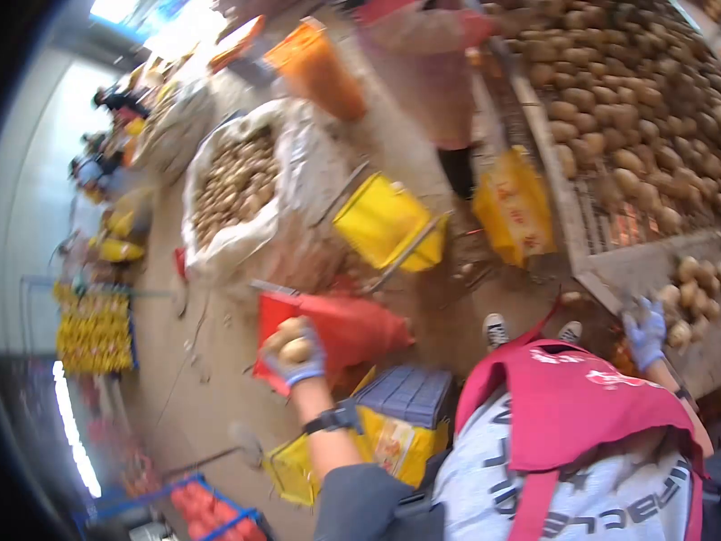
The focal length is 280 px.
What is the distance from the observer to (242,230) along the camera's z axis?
1101 mm

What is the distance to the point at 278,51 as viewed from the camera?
1.04 meters

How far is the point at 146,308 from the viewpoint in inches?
91.18

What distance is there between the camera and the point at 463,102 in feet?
2.19

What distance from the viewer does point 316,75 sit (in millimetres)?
1252

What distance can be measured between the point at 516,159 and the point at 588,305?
2.293 feet

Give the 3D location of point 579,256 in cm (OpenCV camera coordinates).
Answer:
(38.3, -2.5, 37.8)

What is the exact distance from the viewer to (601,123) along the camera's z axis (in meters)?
0.33

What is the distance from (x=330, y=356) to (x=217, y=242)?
755 mm

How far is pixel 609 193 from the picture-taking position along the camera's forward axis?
0.35 m

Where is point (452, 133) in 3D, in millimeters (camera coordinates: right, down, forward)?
(275, -431, 756)

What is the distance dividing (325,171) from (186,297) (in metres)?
2.03

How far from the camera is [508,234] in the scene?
2.997 feet

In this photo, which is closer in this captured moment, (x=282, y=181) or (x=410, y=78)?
(x=410, y=78)

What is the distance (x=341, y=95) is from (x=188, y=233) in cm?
134.1

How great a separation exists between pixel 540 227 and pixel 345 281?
99.9 cm

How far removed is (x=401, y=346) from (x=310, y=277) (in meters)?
0.56

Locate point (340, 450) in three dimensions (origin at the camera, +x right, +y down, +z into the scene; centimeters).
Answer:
(-4.3, 28.8, 37.9)

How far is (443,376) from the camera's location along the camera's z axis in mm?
1113
